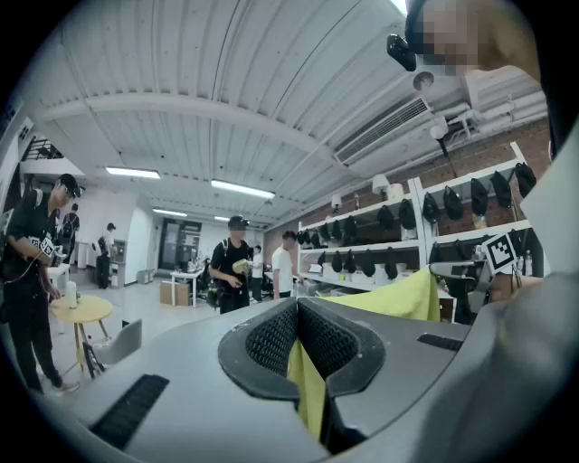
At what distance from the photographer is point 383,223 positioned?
1209 mm

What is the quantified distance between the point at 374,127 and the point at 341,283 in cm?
184.5

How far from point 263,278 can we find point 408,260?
11.656 feet

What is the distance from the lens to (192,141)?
157.6cm

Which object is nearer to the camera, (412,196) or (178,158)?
(412,196)

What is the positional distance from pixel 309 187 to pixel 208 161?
7.021 feet

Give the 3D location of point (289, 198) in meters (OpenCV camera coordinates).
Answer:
(-0.114, -0.880, 3.605)

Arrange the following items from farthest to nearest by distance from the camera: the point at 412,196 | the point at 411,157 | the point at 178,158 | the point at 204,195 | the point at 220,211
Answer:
the point at 220,211, the point at 204,195, the point at 178,158, the point at 411,157, the point at 412,196

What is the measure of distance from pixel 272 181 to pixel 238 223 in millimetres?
1743

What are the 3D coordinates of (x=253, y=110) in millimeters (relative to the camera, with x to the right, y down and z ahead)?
(-456, -1391, 1240)

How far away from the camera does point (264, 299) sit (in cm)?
371.4

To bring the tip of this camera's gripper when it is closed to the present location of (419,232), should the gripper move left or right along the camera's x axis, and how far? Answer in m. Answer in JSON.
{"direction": "right", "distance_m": 1.109}

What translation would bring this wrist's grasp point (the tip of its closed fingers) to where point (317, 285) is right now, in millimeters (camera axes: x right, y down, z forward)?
(375, 823, 1989)

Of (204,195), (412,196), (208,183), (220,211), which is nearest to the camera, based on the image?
(412,196)

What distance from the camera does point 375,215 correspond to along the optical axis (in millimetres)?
1530

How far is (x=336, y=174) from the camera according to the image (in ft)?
8.054

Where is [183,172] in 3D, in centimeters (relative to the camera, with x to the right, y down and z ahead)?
(-231.7, -124.3, 228.7)

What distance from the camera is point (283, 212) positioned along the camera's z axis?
15.890 feet

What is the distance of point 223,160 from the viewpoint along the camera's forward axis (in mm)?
2105

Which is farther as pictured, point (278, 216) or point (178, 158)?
point (278, 216)

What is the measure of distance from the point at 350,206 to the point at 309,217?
4.257 ft

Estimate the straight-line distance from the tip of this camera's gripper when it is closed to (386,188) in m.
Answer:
1.644

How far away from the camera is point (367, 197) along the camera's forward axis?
208.5cm

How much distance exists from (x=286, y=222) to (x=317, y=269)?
259.8 cm

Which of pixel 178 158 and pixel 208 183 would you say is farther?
pixel 208 183

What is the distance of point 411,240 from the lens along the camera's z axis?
3.394 feet

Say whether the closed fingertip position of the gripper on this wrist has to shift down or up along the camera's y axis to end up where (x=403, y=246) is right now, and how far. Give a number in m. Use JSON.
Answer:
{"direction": "down", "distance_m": 0.089}
